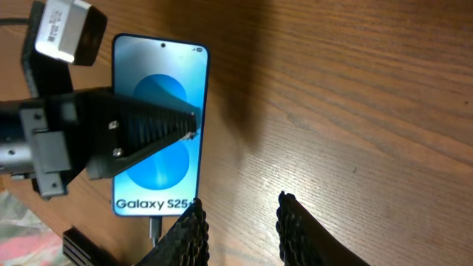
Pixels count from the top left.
Vertically, in the gripper's view, how far is the phone from the jaws' center line (m)? Around 0.033 metres up, I think.
The phone: still ahead of the fingertips after they advance 0.07 metres in the direction they face? Write 1 for yes and 0 for no. 1
Does the end effector have to travel left to line up with the phone? Write 1 for yes and 0 for no. 1
